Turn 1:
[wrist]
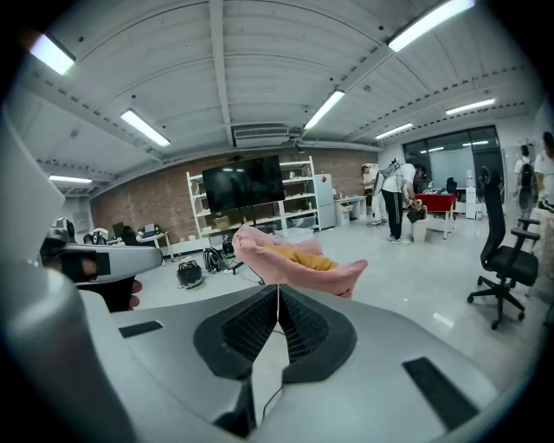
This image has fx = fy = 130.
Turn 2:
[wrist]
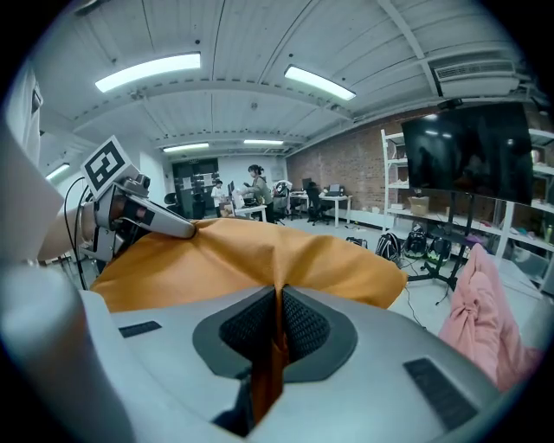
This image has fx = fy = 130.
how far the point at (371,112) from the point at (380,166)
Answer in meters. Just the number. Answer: 1.23
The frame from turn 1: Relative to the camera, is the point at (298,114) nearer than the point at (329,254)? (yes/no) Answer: No
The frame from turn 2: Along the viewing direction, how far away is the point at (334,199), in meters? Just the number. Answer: 2.92
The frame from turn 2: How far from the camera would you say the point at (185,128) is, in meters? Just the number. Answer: 2.47
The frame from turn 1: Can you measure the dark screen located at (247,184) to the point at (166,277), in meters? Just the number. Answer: 2.32
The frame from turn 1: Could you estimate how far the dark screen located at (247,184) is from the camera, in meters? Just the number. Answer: 1.91
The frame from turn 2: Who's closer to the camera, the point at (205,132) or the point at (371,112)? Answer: point at (371,112)
